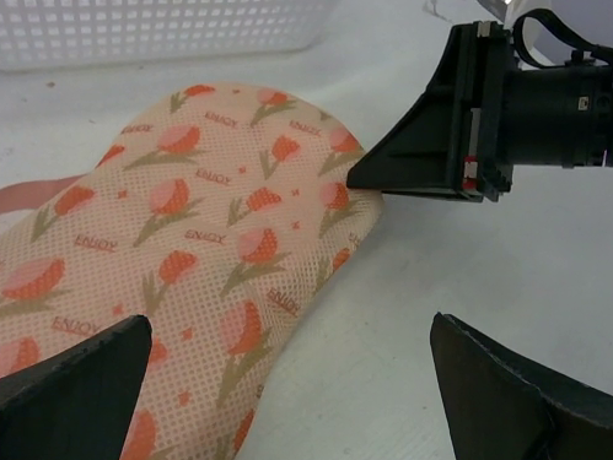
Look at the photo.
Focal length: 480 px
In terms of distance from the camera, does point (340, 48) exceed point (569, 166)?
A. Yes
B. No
A.

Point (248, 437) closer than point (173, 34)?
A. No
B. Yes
B.

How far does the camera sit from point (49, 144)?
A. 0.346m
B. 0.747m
A.

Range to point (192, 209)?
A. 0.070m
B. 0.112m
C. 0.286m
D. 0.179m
C.

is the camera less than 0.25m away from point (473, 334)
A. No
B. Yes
B.

